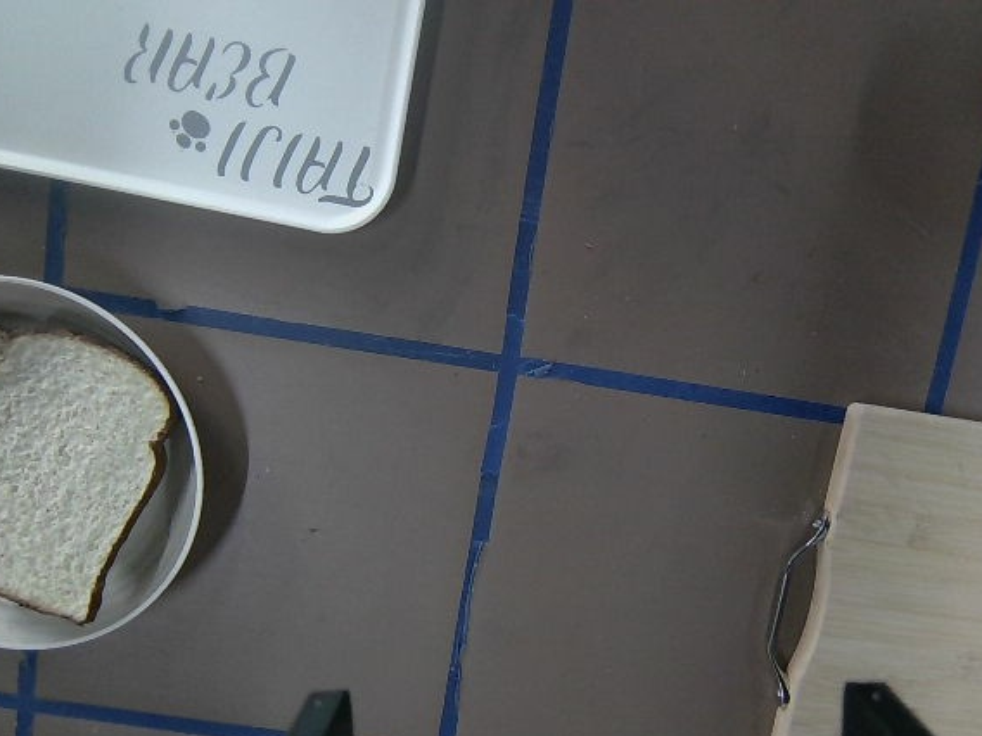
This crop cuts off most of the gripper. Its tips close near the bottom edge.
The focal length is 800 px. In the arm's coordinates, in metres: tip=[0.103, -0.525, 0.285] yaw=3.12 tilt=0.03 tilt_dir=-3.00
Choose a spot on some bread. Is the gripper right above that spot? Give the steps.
Bread: at (52, 467)
Where the gripper would land: (542, 464)
Error right in the image ~ -0.247 m
Error up in the image ~ 0.013 m
Image right, in the arm's axes = (cos(yaw), sin(yaw)) = (cos(3.12), sin(3.12)) = (-1.000, 0.022)
Image up, in the arm's axes = (-sin(yaw), cos(yaw)) = (-0.022, -1.000)
Move = error right * image right + error up * image up = -0.247 * (-1.000, 0.022) + 0.013 * (-0.022, -1.000) = (0.247, -0.018) m
New position = tip + move = (0.103, -0.525) + (0.247, -0.018) = (0.350, -0.543) m
Distance to move = sqrt(0.247**2 + (-0.018)**2) = 0.248 m
Lined up (within 0.02 m)? 0.248 >= 0.02, so no
